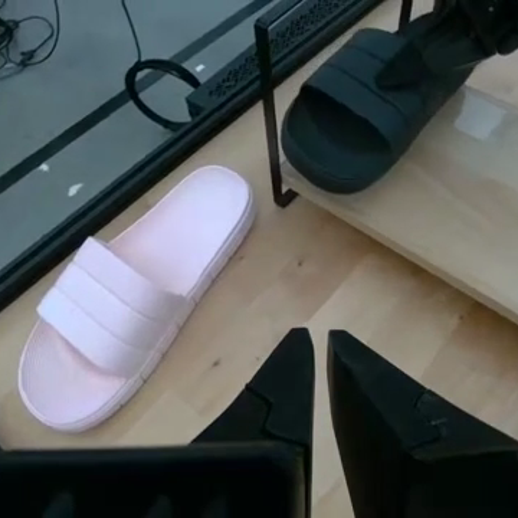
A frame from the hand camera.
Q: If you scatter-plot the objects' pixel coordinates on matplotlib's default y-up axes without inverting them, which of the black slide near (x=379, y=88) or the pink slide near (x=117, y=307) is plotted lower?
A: the black slide
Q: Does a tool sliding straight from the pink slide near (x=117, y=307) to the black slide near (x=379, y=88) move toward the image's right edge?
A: yes
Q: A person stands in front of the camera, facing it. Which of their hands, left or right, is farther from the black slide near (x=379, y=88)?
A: right
